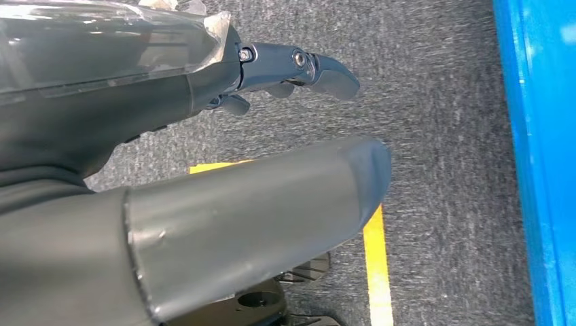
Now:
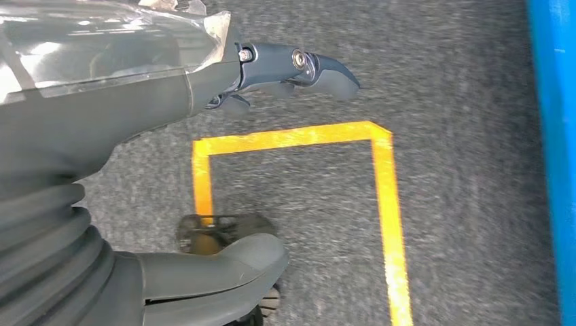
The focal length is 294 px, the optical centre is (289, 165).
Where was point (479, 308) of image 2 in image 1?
out of view
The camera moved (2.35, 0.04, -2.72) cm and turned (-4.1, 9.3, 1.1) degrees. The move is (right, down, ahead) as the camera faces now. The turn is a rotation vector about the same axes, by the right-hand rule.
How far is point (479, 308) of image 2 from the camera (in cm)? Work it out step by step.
Match in image 1: out of view, so can't triangulate
Depth by eye ≈ 49.5 cm
